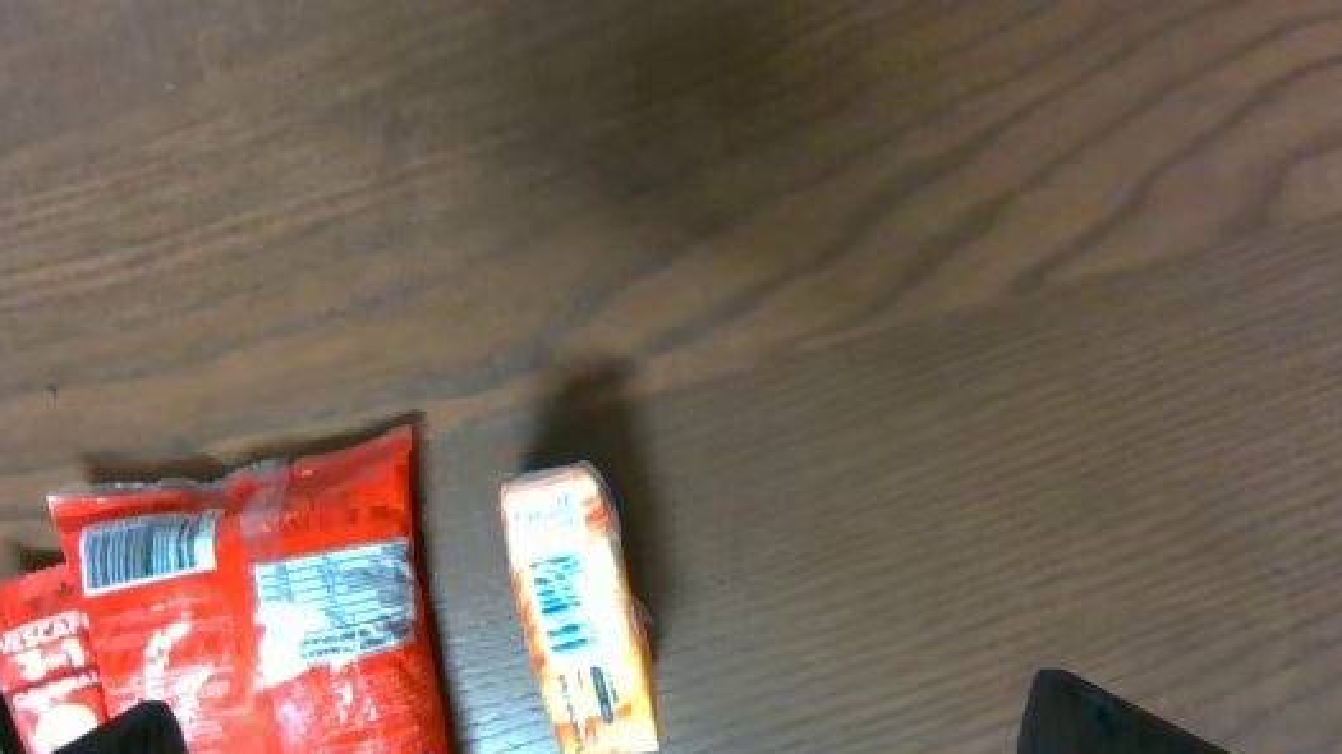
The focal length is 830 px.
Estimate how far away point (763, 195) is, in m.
0.254
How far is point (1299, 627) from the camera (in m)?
0.250
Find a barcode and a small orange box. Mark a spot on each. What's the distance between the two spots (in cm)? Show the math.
Barcode: at (139, 550), depth ≈ 23.7 cm
Small orange box: at (576, 604), depth ≈ 20.8 cm
Offset in the image plane ≈ 12.6 cm
Depth offset = 23.7 − 20.8 = 2.9 cm
Total distance = √(offset in the image plane² + depth offset²) = √(12.6² + 2.9²) = 12.9 cm
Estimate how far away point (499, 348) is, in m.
0.258
